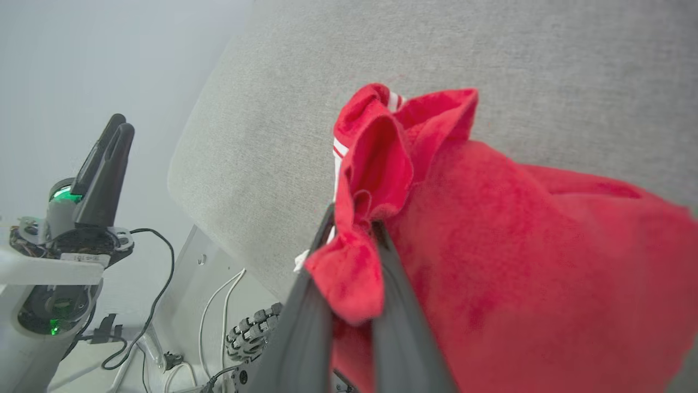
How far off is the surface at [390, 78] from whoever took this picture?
Around 25.8 cm

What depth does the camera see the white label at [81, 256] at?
Around 19.8 cm

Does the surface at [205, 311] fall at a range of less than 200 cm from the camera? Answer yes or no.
Yes

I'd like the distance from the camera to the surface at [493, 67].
Around 20.3 cm

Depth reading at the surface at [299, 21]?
Around 40.2 cm

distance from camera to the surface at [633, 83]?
Around 15.1 cm

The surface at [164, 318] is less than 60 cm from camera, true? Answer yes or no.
No

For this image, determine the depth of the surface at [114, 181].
Around 20.9 cm

